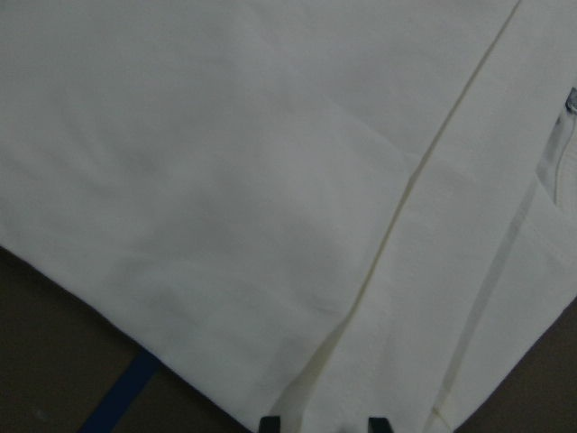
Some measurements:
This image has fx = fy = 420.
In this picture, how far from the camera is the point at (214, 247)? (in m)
0.180 metres
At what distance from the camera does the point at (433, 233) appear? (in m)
0.208 metres
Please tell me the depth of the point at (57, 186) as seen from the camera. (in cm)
17.2 centimetres
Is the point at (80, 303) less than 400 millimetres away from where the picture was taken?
yes
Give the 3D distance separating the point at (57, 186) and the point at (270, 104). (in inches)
4.0 inches
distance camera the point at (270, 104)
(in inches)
8.1 inches
